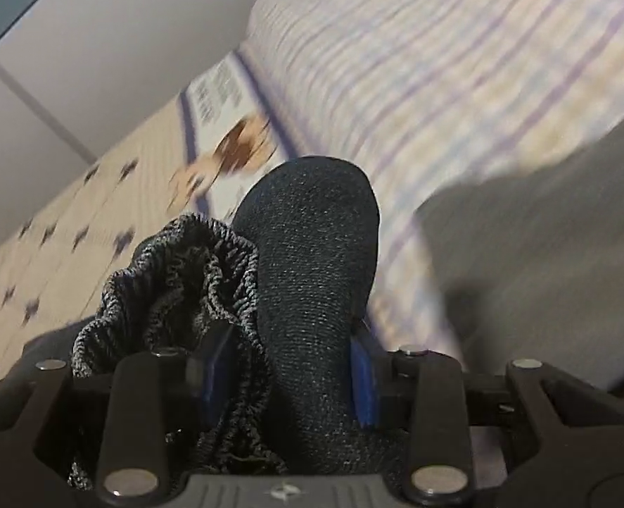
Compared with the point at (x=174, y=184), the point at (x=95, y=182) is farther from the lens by 10.9 inches.
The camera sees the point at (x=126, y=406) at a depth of 2.9 inches.
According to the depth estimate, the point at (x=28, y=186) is 72.2 inches from the camera.
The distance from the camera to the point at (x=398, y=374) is 3.8 inches.
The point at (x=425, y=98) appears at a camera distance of 22.3 inches.
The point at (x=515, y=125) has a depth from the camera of 18.0 inches.
